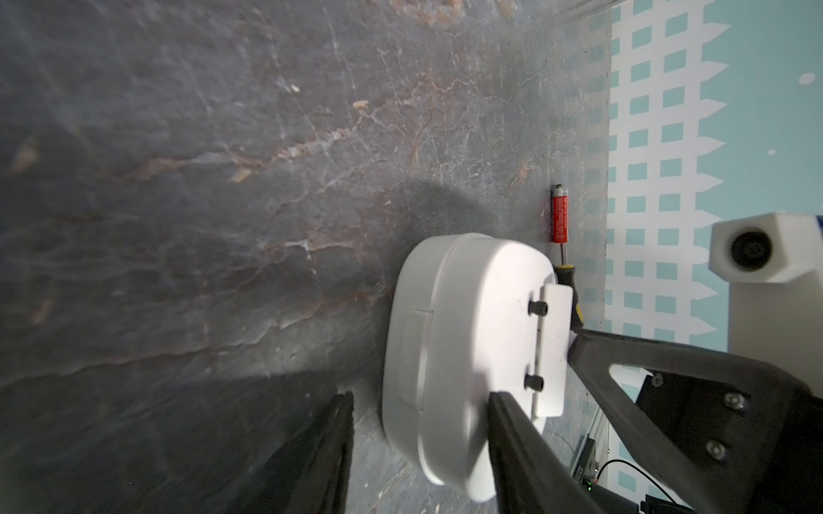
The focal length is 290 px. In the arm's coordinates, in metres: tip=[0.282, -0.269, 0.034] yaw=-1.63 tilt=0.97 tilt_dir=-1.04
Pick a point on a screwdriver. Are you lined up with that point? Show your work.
Screwdriver: pixel (558, 213)
Spot straight below the gripper: (415, 412)
Error right in the image: about 0.216 m
Error up in the image: about 0.083 m
Image right, in the arm's axes = (cos(yaw), sin(yaw)) = (cos(-1.63), sin(-1.63)) = (-0.059, -0.998)
Image up, in the arm's axes = (-sin(yaw), cos(yaw)) = (0.998, -0.059)
Move = error right * image right + error up * image up = 0.216 * (-0.059, -0.998) + 0.083 * (0.998, -0.059) = (0.070, -0.220) m
New position = tip + move = (0.282, -0.269) + (0.070, -0.220) = (0.352, -0.489) m
Distance to move = sqrt(0.070^2 + (-0.220)^2) = 0.231 m
Lined up (within 0.02 m)? 0.231 >= 0.02, so no
